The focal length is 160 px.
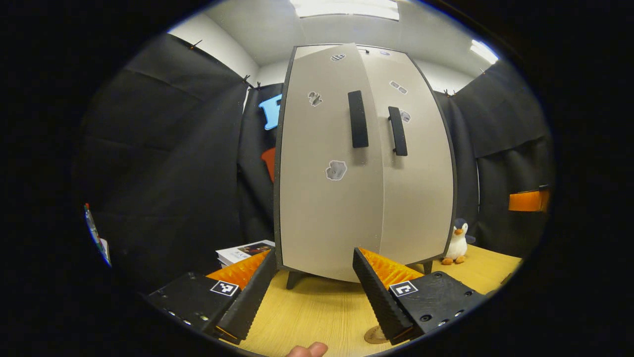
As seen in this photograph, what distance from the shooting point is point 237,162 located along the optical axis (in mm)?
766

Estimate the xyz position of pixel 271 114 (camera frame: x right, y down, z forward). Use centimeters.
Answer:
(-23.9, -39.6, 74.4)

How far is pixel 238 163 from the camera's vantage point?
30.16 inches

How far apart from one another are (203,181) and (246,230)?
409 millimetres

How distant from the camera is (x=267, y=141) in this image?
0.754m

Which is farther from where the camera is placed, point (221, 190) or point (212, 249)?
point (221, 190)

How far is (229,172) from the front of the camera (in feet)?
2.236

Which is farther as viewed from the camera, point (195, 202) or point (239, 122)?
point (239, 122)

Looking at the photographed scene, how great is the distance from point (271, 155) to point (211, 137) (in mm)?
313

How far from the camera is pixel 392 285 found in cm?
6.5

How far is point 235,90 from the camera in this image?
696 millimetres

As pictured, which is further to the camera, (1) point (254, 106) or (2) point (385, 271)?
(1) point (254, 106)

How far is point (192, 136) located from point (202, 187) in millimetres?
242

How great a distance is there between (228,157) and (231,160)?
0.091 ft

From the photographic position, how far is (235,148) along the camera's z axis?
732 millimetres

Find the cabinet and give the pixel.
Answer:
(364,163)

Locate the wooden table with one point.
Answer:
(317, 307)

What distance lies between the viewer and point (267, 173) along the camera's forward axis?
2.460 ft

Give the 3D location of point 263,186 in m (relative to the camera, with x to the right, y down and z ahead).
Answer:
(-0.262, 0.029, 0.755)
